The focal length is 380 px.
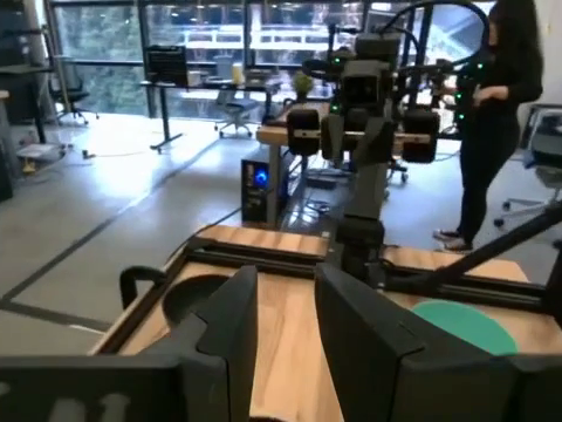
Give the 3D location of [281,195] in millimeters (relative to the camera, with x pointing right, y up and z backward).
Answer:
(-3, 120, -2905)

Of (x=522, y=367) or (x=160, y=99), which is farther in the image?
(x=160, y=99)

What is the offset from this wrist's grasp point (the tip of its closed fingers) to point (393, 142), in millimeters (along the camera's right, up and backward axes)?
(141, 107, -384)

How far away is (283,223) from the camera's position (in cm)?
294.4

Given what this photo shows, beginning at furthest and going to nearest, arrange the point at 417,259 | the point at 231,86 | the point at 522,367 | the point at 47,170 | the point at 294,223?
the point at 231,86 → the point at 47,170 → the point at 294,223 → the point at 417,259 → the point at 522,367

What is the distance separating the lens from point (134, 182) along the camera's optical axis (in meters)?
3.931

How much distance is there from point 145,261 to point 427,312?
2.233 metres

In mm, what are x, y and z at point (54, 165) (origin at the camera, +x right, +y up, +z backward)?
(-2721, 543, -4323)

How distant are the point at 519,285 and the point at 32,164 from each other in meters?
4.859

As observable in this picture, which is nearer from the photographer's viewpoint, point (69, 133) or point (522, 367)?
point (522, 367)

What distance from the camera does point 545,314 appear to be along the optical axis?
2.482ft

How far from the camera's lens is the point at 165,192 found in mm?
3688

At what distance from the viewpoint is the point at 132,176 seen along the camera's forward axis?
407.9 centimetres

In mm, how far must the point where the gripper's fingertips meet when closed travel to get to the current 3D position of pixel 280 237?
869

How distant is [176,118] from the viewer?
5591 millimetres

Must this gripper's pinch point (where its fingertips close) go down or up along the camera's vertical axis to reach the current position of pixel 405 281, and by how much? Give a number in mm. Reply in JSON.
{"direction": "down", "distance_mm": 124}

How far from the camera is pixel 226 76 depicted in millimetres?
5090

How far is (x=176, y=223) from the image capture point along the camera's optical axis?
3.076 meters

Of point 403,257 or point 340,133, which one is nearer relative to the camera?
point 340,133

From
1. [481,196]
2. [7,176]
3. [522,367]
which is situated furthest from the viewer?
[7,176]

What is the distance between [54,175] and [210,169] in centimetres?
174.3

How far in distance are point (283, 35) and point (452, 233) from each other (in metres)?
3.233

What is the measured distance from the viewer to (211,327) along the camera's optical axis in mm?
67

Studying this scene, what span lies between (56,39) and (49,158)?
5.698 ft

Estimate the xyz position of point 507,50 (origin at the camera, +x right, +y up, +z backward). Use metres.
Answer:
(1.232, 0.874, -2.174)

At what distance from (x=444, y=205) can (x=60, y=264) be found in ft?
10.658

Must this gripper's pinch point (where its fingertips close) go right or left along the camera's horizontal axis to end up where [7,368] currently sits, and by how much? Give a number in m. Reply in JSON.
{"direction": "left", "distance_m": 0.027}
